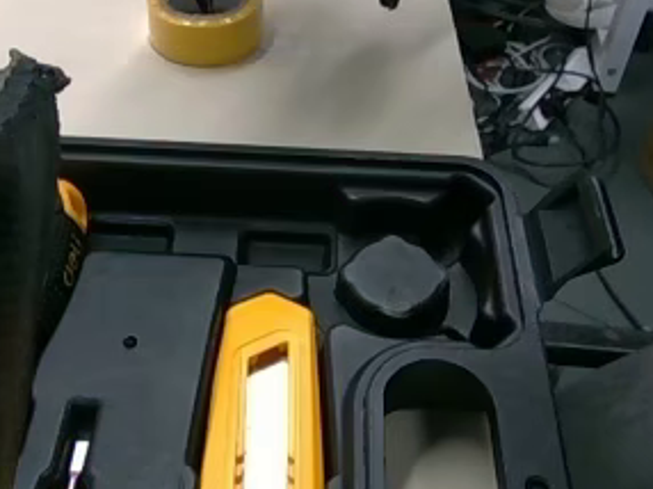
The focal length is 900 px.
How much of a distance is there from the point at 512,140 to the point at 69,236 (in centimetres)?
113.5

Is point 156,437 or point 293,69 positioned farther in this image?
point 293,69

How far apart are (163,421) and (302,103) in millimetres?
150

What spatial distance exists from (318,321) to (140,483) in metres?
0.064

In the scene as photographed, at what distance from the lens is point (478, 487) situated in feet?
0.754

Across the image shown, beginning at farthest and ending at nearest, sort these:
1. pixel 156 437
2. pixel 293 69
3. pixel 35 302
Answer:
pixel 293 69, pixel 156 437, pixel 35 302

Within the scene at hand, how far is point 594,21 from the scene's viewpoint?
138.4 centimetres

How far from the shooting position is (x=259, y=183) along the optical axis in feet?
0.832

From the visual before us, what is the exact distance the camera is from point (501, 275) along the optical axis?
9.05 inches

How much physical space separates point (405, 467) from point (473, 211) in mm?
72

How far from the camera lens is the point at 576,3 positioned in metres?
1.399

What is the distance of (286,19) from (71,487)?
0.717 feet

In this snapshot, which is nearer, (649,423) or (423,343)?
(423,343)

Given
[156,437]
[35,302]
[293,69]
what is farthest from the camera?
[293,69]

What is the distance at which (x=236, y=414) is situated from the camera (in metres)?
0.213

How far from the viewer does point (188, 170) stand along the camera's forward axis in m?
0.252

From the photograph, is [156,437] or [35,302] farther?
[156,437]

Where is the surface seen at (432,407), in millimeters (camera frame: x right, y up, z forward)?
(27, -42, 234)

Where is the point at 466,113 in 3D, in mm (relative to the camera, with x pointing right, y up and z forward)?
(51, 48, 324)

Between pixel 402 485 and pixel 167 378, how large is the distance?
6.4 cm

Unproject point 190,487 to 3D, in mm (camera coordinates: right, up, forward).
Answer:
(-30, -53, 200)

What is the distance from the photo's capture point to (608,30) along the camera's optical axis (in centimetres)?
136.5

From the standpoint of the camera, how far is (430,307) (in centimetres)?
23.6
